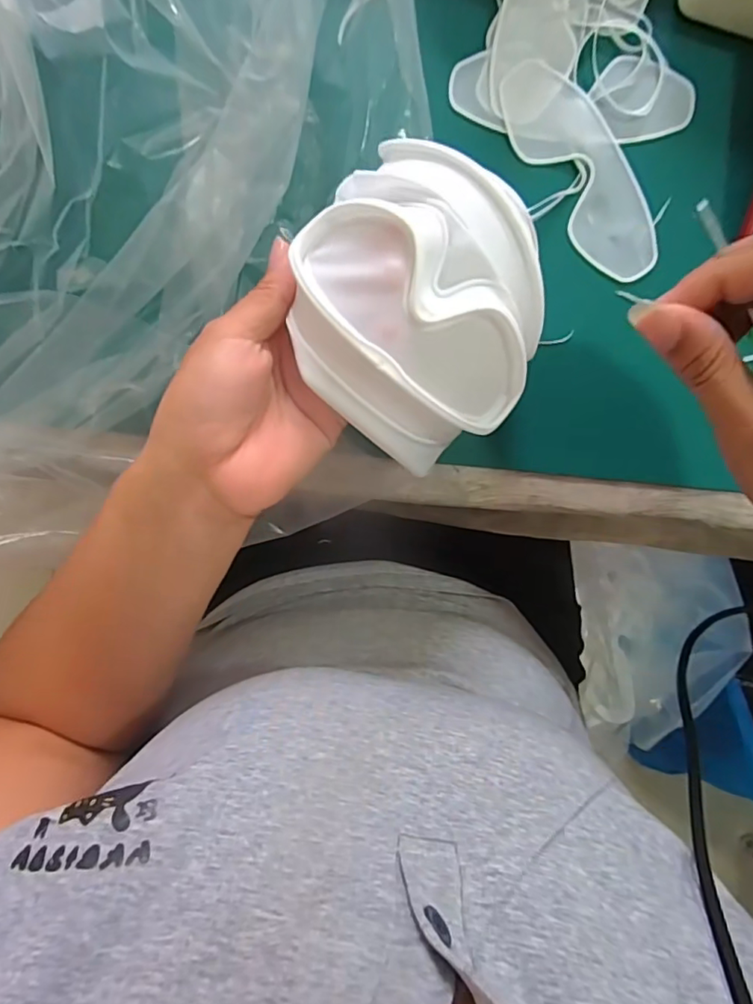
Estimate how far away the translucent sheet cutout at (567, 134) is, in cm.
29.4
